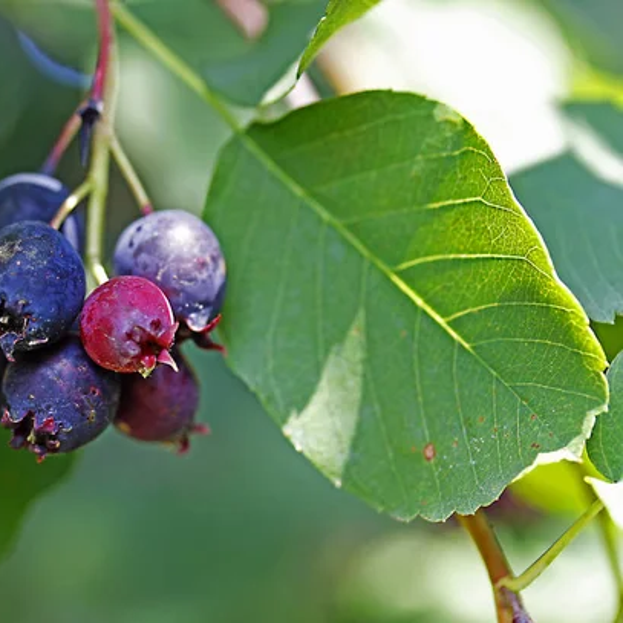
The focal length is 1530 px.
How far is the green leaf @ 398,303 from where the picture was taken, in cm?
13.3
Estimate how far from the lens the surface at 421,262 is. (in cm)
13.1
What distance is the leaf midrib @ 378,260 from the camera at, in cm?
13.4
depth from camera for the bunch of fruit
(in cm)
12.3
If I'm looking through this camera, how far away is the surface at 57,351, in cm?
12.2
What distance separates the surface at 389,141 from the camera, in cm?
13.4
